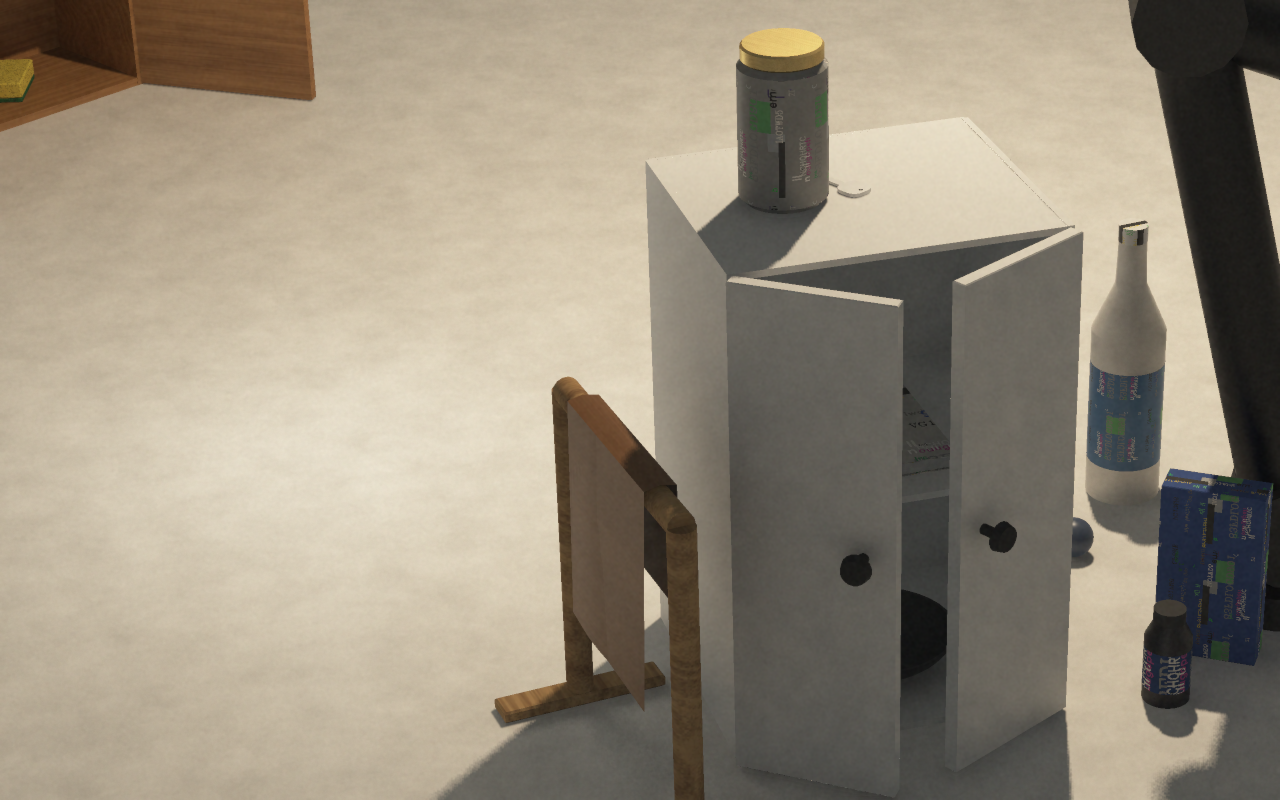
the box near (1216, 560) camera depth (m): 2.8
depth reading for the bottle near (1167, 657) (m): 2.8
the key near (851, 187) to the point at (1093, 667) straight line (m): 0.5
distance from the jar near (782, 120) to the bottle near (1167, 657) (m): 0.6
the point at (427, 294) compared to the jar near (782, 120), nearer: jar near (782, 120)
the key near (851, 187) camera depth (m): 2.7
